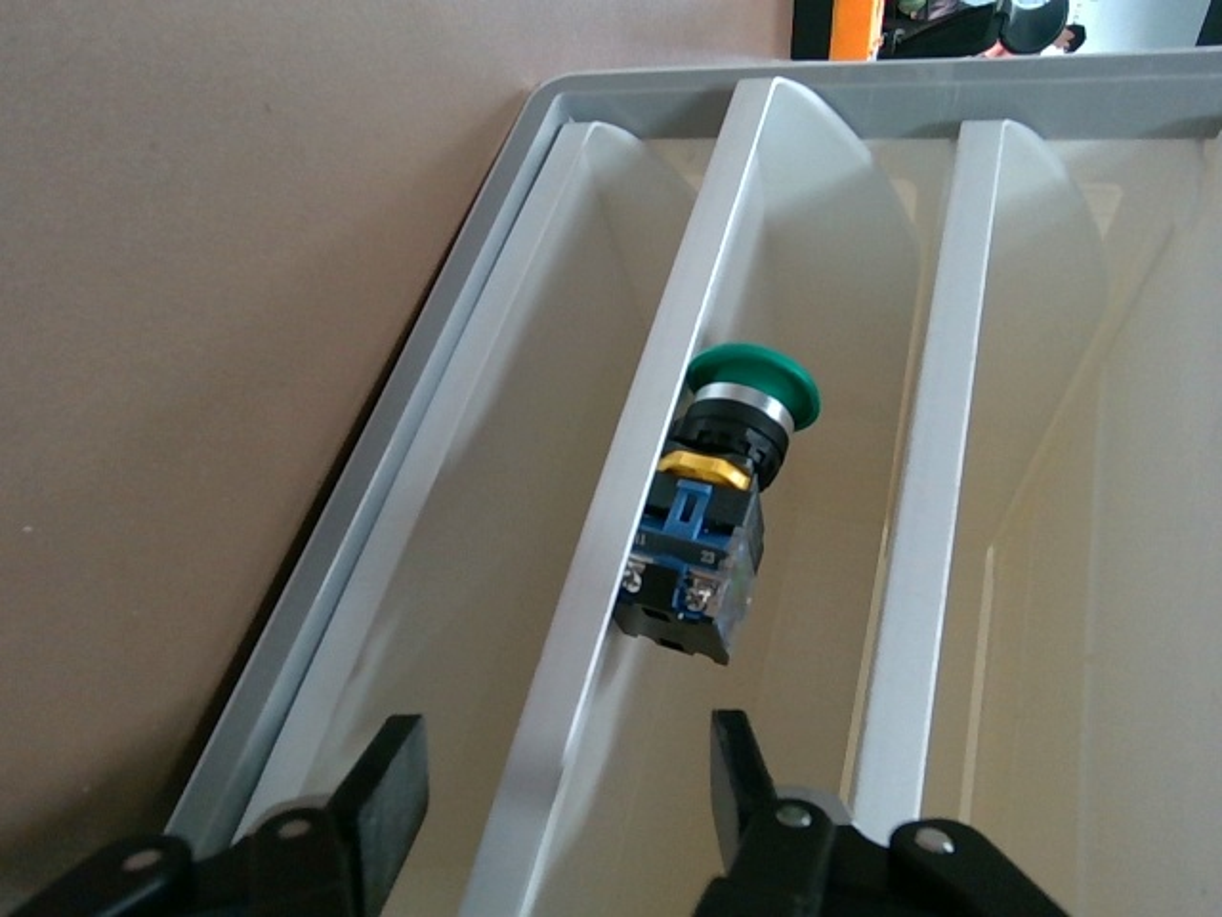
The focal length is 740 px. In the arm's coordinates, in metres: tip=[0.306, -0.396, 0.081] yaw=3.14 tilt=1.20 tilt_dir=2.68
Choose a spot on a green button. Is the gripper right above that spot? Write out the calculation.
Green button: at (757, 367)
Where the gripper would land: (355, 672)
Error right in the picture: about 0.079 m
Error up in the picture: about 0.063 m
Picture right, in the arm's axes = (cos(yaw), sin(yaw)) = (cos(3.14), sin(3.14)) = (-1.000, 0.002)
Picture up, in the arm's axes = (-sin(yaw), cos(yaw)) = (-0.002, -1.000)
Move = error right * picture right + error up * picture up = 0.079 * (-1.000, 0.002) + 0.063 * (-0.002, -1.000) = (-0.079, -0.063) m
Target = tip + move = (0.306, -0.396) + (-0.079, -0.063) = (0.227, -0.459) m
Distance to move = sqrt((-0.079)^2 + (-0.063)^2) = 0.101 m
Lined up (within 0.02 m)? 0.101 >= 0.02, so no
